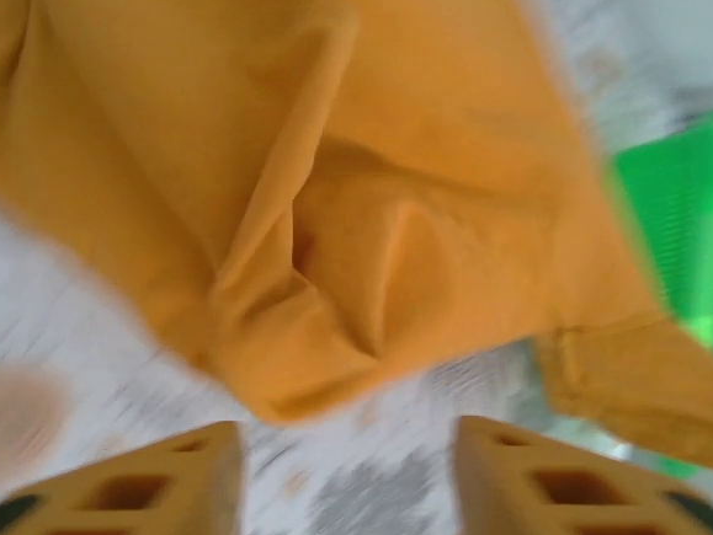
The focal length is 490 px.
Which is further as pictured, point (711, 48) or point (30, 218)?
point (711, 48)

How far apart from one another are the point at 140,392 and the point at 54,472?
44mm

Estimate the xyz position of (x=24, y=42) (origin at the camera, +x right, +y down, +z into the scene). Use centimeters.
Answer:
(-12.3, -8.3, 17.2)

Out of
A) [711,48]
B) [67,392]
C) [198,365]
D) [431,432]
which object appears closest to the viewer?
[67,392]

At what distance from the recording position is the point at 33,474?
185mm

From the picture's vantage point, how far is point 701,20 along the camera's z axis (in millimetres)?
597

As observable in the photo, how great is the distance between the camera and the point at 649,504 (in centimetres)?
6.2

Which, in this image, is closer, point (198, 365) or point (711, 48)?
point (198, 365)

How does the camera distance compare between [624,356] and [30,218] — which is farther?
[624,356]

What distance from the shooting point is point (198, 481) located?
0.226 ft

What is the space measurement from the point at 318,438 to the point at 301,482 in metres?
0.026

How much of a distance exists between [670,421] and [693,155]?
10.25 inches

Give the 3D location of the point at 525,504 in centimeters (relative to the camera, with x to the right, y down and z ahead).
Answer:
(2.1, 3.0, 6.2)

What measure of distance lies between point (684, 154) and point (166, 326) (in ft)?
1.637

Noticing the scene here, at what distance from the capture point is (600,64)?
1.710ft

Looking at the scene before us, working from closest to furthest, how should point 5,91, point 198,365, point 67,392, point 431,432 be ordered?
point 5,91 → point 67,392 → point 198,365 → point 431,432

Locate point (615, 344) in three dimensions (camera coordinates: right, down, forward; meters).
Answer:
(0.204, 0.061, 0.388)

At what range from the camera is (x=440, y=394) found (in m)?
0.367

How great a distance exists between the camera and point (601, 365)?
0.390m

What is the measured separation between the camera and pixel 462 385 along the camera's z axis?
387mm

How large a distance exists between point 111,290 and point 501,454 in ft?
0.583

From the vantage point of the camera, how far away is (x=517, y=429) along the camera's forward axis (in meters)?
0.085
